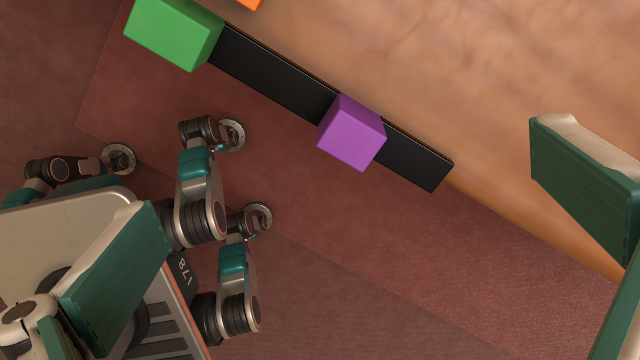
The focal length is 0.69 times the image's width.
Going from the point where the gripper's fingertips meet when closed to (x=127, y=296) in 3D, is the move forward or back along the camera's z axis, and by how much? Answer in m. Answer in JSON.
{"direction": "back", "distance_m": 0.022}

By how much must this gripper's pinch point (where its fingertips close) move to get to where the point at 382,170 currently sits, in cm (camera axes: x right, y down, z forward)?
(16.8, -2.9, 107.2)

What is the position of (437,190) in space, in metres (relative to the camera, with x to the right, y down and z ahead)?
(0.334, 0.030, 1.267)

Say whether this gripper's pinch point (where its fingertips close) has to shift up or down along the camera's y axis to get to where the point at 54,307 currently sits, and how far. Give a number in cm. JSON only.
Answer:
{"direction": "down", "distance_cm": 3.3}

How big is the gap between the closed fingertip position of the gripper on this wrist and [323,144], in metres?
0.220

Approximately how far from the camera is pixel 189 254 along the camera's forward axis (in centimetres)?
139.9

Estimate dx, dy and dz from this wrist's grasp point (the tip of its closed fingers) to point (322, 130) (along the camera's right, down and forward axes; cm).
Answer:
(-0.4, -4.7, 22.5)

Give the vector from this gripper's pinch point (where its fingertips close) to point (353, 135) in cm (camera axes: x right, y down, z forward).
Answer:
(2.3, -4.1, 21.3)

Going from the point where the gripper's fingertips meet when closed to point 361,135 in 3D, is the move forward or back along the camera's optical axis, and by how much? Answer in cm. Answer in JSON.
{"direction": "forward", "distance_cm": 21.2}

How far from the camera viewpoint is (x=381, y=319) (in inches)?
58.69

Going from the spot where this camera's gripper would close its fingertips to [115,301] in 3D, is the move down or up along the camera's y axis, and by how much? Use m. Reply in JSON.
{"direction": "down", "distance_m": 0.036}

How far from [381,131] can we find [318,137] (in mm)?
56

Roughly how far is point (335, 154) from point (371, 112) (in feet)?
0.225

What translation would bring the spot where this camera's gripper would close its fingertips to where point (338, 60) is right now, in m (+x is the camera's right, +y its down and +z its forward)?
(0.011, -0.116, 0.250)

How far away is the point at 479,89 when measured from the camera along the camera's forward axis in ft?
1.414

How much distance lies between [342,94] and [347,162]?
7.3cm

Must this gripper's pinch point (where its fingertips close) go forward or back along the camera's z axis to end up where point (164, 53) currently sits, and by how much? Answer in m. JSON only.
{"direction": "forward", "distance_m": 0.187}

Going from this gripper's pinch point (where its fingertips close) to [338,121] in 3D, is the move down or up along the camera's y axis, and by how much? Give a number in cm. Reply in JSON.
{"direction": "up", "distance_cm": 5.3}

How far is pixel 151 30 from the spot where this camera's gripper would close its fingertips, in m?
0.258

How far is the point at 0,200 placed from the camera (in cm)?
133.4
